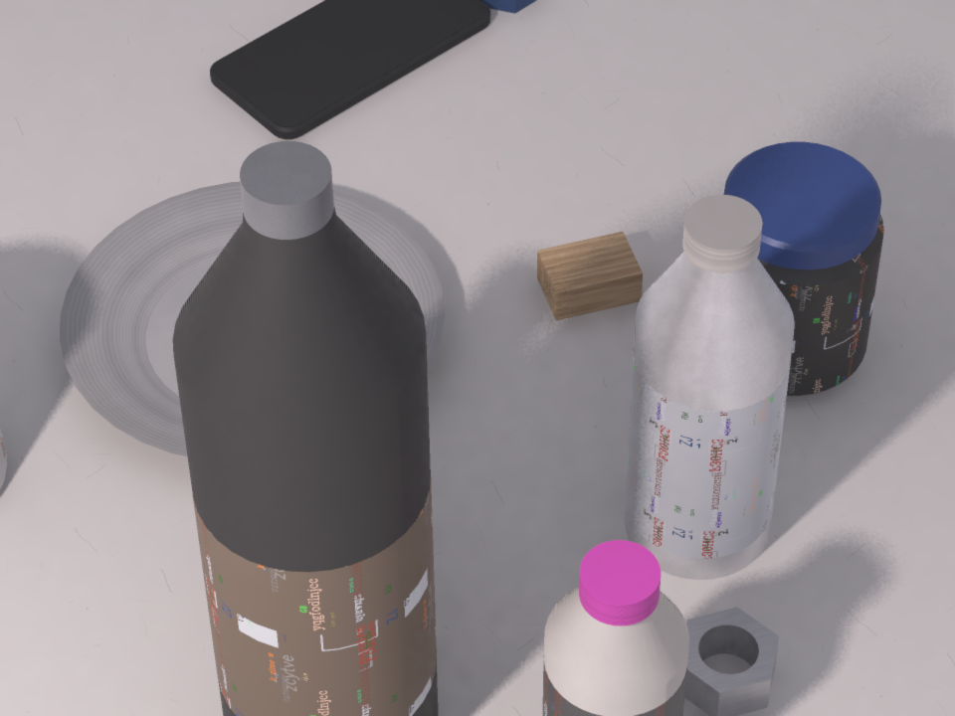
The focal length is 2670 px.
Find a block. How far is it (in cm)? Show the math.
Location: (589, 275)
Opposite edges: (541, 286), (638, 264)
Size in the image = √((638 − 541)² + (286 − 264)²) = 99 px
Actual size ≈ 4.6 cm
Depth = focal length × actual size / size in the image = 2670 × 4.6 / 99 = 124.1 cm
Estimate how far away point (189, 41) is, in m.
1.380
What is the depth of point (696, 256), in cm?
102.7
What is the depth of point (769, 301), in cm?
104.9
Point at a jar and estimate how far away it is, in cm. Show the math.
Location: (817, 252)
Opposite edges: (786, 143), (857, 368)
Size in the image = √((857 − 786)² + (368 − 143)²) = 236 px
Actual size ≈ 11.0 cm
Depth = focal length × actual size / size in the image = 2670 × 11.0 / 236 = 124.4 cm
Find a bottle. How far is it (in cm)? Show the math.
Location: (616, 640)
Opposite edges: (545, 627), (686, 627)
Size in the image = 686 − 545 = 141 px
Actual size ≈ 5.3 cm
Depth = focal length × actual size / size in the image = 2670 × 5.3 / 141 = 100.4 cm
